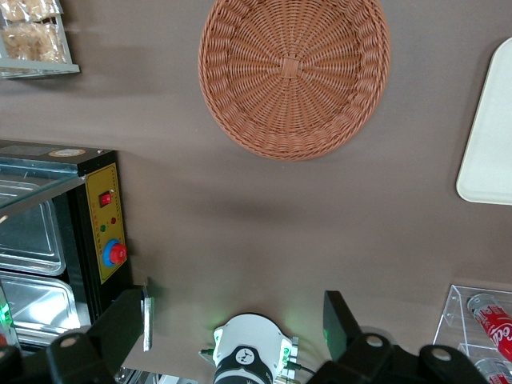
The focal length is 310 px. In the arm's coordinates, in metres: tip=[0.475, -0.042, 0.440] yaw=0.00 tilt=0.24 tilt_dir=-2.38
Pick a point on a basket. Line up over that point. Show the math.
Basket: at (295, 73)
Where the gripper would land: (289, 153)
Offset right in the picture ~ 0.005 m
Offset up in the picture ~ 0.130 m
Picture right, in the arm's axes = (cos(yaw), sin(yaw)) = (cos(0.00), sin(0.00)) = (1.000, 0.000)
Picture up, in the arm's axes = (-sin(yaw), cos(yaw)) = (0.000, 1.000)
Move = offset right * picture right + offset up * picture up = 0.005 * (1.000, 0.000) + 0.130 * (0.000, 1.000) = (0.005, 0.130) m
Target = tip + move = (0.475, -0.042) + (0.005, 0.130) = (0.480, 0.088) m
Length of the move = sqrt(0.005**2 + 0.130**2) = 0.130 m
Lined up before moving (within 0.02 m)? 0.130 >= 0.02, so no
